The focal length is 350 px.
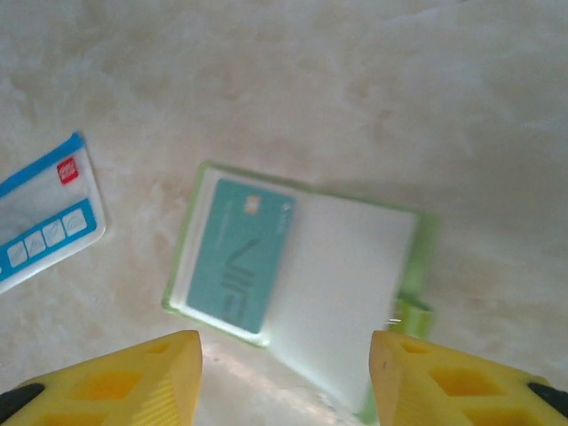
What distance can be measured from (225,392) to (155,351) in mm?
166

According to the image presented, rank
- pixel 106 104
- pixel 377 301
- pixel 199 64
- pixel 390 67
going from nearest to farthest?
pixel 377 301, pixel 390 67, pixel 199 64, pixel 106 104

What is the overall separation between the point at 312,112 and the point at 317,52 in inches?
1.51

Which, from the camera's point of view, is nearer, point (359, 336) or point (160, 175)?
point (359, 336)

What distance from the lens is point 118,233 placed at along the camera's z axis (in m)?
0.254

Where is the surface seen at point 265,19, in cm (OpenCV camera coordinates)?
(-1.2, -13.1, 23.1)

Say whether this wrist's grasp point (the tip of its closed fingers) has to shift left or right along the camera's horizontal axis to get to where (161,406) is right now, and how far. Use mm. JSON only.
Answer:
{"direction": "left", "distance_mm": 24}

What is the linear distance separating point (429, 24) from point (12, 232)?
337 mm

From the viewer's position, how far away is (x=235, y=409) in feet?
0.721

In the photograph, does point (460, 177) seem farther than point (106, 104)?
No

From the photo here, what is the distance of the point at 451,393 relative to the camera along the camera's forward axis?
0.236ft

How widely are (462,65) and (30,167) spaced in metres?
0.322

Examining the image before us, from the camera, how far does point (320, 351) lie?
185 mm

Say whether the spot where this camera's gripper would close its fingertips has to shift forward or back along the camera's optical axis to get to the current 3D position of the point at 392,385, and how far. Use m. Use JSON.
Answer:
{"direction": "back", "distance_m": 0.017}

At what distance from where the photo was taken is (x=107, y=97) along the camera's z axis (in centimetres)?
26.5

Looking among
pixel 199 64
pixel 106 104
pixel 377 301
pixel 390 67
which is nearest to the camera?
pixel 377 301

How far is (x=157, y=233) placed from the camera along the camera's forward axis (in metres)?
0.245

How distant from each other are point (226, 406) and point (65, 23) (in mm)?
320

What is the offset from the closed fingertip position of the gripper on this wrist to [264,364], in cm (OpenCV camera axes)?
(-1.3, 5.6, 12.3)

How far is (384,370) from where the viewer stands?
0.266ft

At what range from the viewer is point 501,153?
7.30 inches

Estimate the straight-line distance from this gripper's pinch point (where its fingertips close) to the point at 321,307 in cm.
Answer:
9.9

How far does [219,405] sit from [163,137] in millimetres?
185

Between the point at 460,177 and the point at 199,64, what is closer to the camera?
the point at 460,177

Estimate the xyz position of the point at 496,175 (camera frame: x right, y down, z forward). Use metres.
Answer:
(0.114, -0.022, 0.185)

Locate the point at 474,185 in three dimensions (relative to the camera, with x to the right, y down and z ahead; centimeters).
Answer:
(10.3, -1.7, 18.8)

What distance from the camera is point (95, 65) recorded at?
27.1cm
